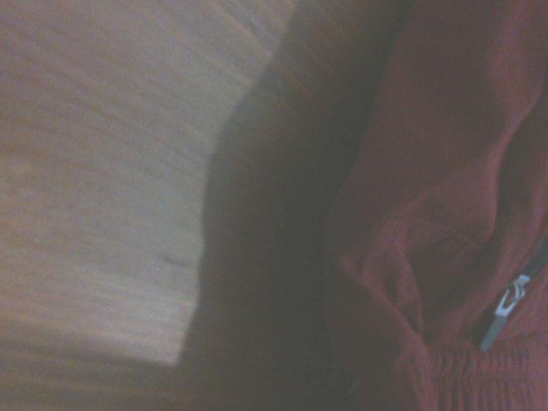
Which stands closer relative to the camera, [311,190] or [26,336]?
[26,336]

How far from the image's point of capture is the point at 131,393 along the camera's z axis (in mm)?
106

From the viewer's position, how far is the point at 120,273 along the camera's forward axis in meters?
0.101

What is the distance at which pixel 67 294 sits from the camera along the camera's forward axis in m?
0.094

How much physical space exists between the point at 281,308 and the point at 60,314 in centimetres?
5.5

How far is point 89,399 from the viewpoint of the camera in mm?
99

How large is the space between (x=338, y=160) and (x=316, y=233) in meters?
0.020

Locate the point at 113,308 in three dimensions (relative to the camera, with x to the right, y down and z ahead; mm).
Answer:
(-30, 20, 101)

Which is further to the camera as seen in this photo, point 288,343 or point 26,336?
point 288,343

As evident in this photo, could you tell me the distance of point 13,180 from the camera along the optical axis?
8.5 centimetres

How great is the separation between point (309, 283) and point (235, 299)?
0.98 inches

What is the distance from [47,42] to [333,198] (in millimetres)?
80

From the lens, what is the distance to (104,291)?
9.9 cm

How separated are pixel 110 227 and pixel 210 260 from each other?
25mm

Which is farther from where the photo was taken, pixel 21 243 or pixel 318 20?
pixel 318 20

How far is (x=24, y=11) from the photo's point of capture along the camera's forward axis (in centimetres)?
8.3

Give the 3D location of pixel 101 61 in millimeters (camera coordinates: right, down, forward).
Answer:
(-30, -25, 92)

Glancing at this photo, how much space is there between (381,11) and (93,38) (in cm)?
8.6

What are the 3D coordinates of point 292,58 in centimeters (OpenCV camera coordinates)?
(0.4, -3.5, 12.5)

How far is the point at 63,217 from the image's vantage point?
9.1cm

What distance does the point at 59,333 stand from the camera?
0.094 m
